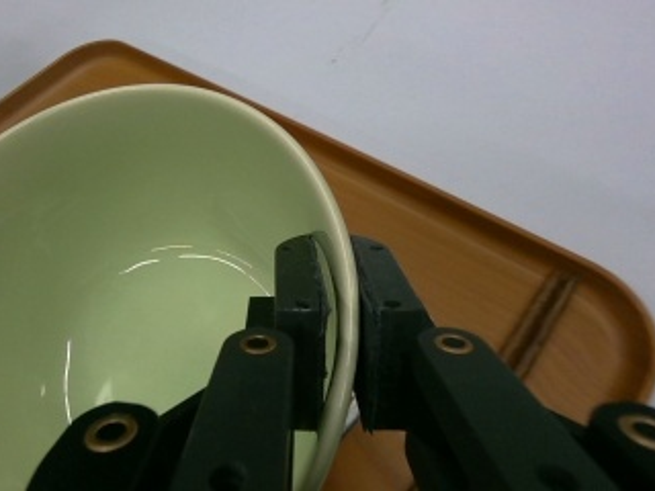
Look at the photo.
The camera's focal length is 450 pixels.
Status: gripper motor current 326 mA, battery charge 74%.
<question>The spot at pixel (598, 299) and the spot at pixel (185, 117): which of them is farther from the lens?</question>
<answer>spot at pixel (598, 299)</answer>
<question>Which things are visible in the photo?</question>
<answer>A bowl, a tray, a brown stick-like item and black gripper fingers.</answer>
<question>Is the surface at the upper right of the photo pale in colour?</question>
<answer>Yes, the surface there is pale.</answer>
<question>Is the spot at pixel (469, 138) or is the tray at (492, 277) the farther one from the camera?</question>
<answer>spot at pixel (469, 138)</answer>
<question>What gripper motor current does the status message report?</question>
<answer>326 mA</answer>
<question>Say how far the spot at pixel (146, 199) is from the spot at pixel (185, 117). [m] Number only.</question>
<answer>0.044</answer>
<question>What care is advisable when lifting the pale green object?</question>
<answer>Grip it gently and keep it level.</answer>
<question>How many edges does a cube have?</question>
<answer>A cube has twelve edges.</answer>
